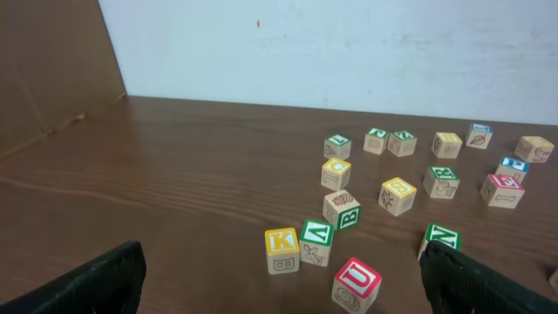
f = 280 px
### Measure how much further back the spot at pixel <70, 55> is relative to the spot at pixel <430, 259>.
Depth-wise, the spot at pixel <70, 55> exceeds the spot at pixel <430, 259> by 18.5 inches.

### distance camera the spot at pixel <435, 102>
Measured from the camera, the spot at pixel <435, 102> is 22.2 inches away.

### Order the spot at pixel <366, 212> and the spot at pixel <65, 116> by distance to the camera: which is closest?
Between the spot at pixel <366, 212> and the spot at pixel <65, 116>, the one that comes first in depth is the spot at pixel <366, 212>.

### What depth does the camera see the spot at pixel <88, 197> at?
Relative to the camera, the spot at pixel <88, 197> sits at a depth of 14.8 inches.

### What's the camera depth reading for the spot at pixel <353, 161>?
The distance between the lens and the spot at pixel <353, 161> is 17.3 inches.

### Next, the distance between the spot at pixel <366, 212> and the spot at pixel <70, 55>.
The spot at pixel <70, 55> lies at a distance from the spot at pixel <366, 212> of about 24.8 inches.

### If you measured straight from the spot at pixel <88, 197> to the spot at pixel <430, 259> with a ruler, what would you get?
In the real scene, the spot at pixel <88, 197> and the spot at pixel <430, 259> are separated by 16.4 inches, point to point.

